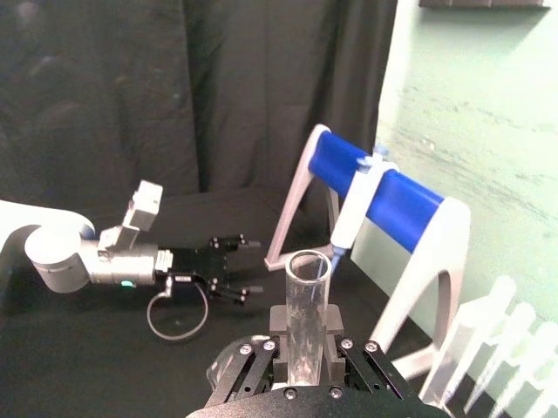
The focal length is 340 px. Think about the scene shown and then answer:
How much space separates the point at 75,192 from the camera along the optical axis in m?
0.782

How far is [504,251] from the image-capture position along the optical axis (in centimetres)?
69.9

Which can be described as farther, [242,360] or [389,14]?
[389,14]

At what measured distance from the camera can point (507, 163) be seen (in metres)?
0.666

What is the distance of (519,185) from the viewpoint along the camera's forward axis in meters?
0.655

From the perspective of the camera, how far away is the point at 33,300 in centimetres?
53.8

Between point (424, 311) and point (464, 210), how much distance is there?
69.0 centimetres

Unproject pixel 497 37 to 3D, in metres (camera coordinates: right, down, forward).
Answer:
(0.417, -0.328, 0.647)

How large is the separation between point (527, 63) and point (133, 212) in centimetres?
70.1

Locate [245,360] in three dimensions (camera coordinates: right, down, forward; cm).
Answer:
(-1.2, 5.7, 12.9)

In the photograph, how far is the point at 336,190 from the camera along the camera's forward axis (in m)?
0.507

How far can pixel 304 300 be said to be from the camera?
13.2 cm

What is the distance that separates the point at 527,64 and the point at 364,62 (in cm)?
34.1

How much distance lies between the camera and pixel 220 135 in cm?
85.9

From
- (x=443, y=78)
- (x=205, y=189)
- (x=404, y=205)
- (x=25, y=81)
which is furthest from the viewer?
(x=205, y=189)

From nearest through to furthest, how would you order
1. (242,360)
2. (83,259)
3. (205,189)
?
(242,360) → (83,259) → (205,189)

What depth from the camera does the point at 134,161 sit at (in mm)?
796

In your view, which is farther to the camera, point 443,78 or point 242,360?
point 443,78

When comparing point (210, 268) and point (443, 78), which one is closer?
point (210, 268)

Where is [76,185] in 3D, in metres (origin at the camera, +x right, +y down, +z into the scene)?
(-0.460, -0.054, 0.776)

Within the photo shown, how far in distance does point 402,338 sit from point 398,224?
0.235 meters

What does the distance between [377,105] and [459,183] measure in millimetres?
289

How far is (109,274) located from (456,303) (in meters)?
0.441
